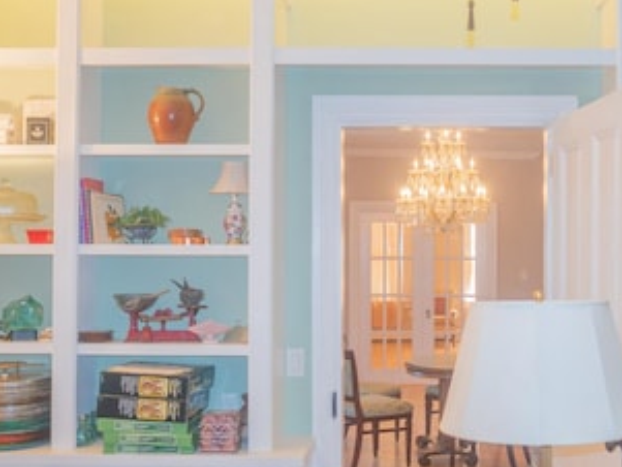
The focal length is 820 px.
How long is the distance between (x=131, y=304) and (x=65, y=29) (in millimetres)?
1032

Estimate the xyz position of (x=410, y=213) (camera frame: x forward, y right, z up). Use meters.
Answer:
(6.99, 0.86, 0.17)

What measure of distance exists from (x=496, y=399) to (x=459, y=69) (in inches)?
83.0

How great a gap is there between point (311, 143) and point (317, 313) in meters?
0.70

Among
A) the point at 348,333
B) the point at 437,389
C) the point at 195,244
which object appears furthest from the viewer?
the point at 348,333

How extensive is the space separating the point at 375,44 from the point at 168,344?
4.81ft

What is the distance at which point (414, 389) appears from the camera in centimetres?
897

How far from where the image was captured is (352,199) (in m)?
8.90

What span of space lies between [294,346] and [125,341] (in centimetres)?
67

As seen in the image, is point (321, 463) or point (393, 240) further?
point (393, 240)

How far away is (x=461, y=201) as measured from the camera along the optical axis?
649 centimetres

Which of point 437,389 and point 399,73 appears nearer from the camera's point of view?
point 399,73

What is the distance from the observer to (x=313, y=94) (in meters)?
3.47

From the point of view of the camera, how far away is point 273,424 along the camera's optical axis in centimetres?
309

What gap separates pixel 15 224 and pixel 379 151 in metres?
5.69

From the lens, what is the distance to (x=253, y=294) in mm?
3032

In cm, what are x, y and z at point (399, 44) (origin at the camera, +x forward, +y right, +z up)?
(343, 38, 80)

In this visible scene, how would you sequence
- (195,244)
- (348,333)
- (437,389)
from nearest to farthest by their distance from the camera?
(195,244), (437,389), (348,333)

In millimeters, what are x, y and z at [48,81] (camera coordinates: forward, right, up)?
(3522, -1042, 615)

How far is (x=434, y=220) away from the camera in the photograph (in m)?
6.63

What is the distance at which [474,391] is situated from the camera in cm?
156

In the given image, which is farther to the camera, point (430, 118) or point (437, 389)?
point (437, 389)

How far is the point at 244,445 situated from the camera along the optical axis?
3.07m
